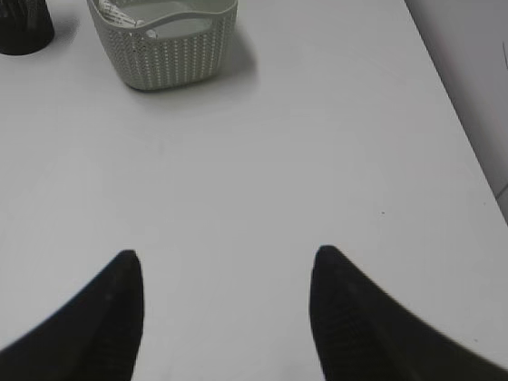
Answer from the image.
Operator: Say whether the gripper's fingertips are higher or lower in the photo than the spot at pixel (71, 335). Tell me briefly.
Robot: In the photo, the gripper's fingertips appear higher than the spot at pixel (71, 335).
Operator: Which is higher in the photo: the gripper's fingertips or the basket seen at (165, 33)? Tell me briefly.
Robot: The basket seen at (165, 33) is higher in the photo.
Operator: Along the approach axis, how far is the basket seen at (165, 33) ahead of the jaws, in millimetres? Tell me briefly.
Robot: About 387 mm along the axis.
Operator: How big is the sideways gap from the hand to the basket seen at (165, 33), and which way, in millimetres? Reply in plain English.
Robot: Roughly 59 mm to the left for the basket seen at (165, 33).
